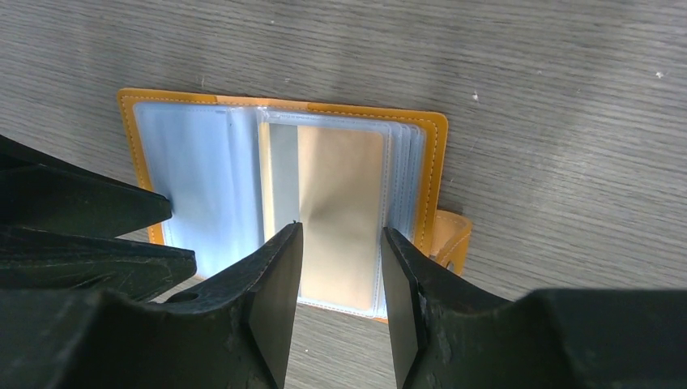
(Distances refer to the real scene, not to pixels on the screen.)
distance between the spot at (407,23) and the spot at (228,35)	0.077 metres
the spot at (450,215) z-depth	0.147 metres
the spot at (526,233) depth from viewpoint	0.143 metres
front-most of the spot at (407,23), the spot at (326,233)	the spot at (407,23)
